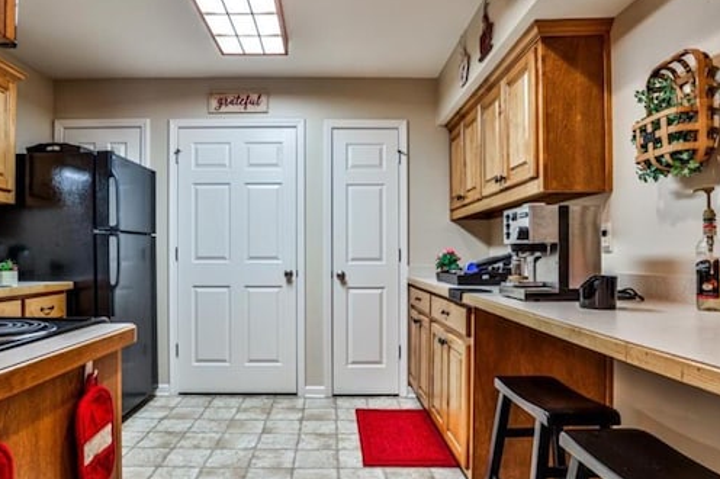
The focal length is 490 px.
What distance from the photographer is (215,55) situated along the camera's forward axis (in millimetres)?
3391

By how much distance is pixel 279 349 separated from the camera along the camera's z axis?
3747 mm

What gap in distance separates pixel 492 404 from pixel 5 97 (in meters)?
3.23

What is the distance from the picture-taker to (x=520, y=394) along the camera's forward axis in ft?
5.74

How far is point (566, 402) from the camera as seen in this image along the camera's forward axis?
5.43ft

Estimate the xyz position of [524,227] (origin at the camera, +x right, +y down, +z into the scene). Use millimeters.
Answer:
(659, -48, 2015)

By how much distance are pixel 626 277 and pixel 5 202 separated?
340 cm

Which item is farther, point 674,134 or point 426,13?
point 426,13

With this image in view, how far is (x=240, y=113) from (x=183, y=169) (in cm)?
62

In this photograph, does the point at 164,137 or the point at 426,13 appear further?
the point at 164,137

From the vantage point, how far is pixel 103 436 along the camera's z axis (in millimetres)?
1054

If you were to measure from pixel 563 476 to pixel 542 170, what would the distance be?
4.18 ft

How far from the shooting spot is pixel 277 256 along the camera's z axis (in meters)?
3.77

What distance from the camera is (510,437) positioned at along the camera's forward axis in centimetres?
200

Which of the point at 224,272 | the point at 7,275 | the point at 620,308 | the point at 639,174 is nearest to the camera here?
the point at 620,308

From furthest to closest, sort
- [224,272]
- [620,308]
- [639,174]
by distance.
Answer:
[224,272], [639,174], [620,308]

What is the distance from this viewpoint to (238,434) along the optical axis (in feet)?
9.50

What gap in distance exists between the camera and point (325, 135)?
383 centimetres

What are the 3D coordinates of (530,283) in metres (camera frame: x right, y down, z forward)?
(0.71, 0.19, 2.10)

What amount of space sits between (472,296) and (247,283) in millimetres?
2121

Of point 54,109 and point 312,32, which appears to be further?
point 54,109

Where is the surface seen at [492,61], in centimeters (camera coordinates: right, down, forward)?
(70, -94, 267)

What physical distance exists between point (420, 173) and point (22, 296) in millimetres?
2796
